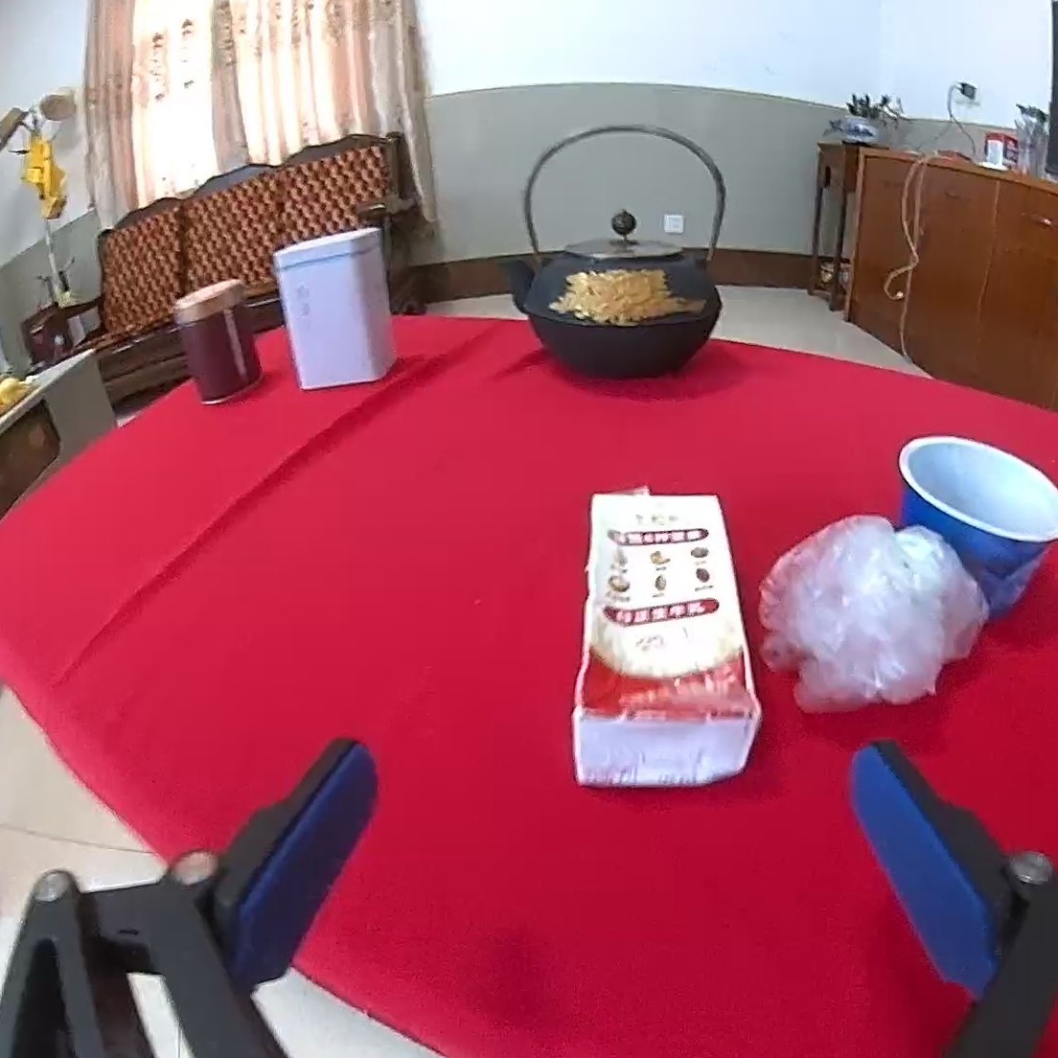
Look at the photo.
1. Which half of the photo would you search to find the dark red jar, right or left?
Left.
2. After the dark red jar and the black iron kettle trade places, the black iron kettle ends up on which side of where it started in the image, right or left?
Left.
3. Scanning the photo from its left edge to its right, does the centre come after or before the white tin at (334, 310)?
After.
4. Which half of a mirrored copy of this photo contains the part of the white tin at (334, 310), right or left?
Right.
